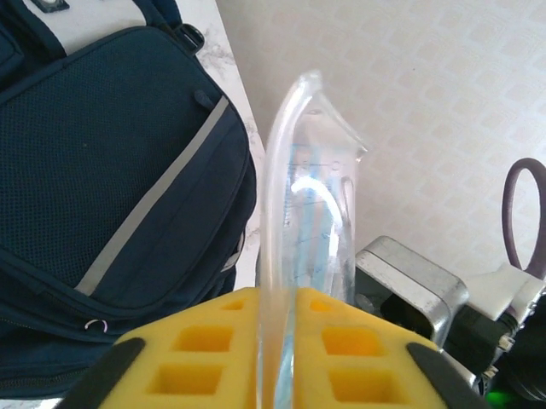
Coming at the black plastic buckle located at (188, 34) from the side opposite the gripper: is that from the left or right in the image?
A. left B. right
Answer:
A. left
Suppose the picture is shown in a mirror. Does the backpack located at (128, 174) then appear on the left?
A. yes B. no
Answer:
B. no
